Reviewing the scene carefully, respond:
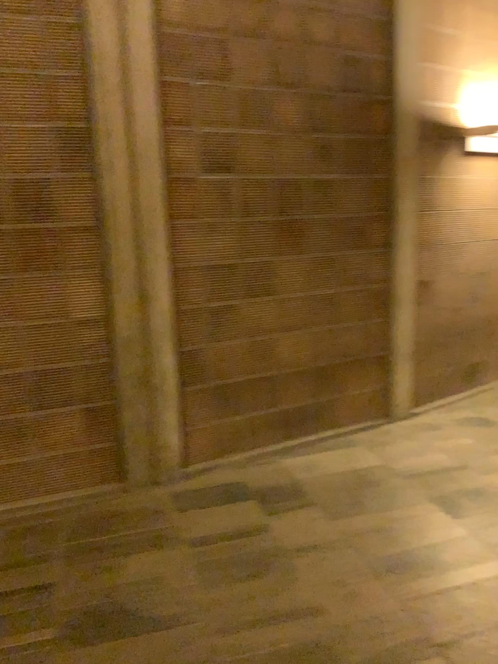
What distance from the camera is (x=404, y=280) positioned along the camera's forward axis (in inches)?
159

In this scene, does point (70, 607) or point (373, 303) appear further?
point (373, 303)

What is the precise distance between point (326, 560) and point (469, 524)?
2.60ft

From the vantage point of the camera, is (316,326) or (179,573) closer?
(179,573)

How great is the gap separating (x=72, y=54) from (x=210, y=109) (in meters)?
0.77

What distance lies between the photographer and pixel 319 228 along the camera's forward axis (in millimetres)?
3639

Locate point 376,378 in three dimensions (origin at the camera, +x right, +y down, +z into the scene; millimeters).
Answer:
(933, 360, 4102)

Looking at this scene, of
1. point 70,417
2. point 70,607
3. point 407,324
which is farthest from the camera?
point 407,324

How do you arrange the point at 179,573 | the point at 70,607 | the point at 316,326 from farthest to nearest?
the point at 316,326, the point at 179,573, the point at 70,607

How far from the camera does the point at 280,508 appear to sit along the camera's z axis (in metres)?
3.03

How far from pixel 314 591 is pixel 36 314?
76.8 inches

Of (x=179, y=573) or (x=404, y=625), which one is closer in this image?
(x=404, y=625)

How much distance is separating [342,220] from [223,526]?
6.86ft

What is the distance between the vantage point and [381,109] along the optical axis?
374 cm

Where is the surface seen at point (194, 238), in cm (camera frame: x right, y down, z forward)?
(-33, -54, 325)

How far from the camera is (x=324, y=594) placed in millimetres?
2320

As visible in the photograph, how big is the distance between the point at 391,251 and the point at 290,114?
1221mm

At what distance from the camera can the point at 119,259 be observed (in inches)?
120

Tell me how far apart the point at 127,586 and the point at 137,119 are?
7.61ft

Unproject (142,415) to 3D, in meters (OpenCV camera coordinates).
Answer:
(-0.63, 0.50, 3.26)

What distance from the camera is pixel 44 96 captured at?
2801 mm

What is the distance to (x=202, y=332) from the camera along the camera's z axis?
11.0 ft

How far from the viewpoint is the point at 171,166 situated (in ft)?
10.2
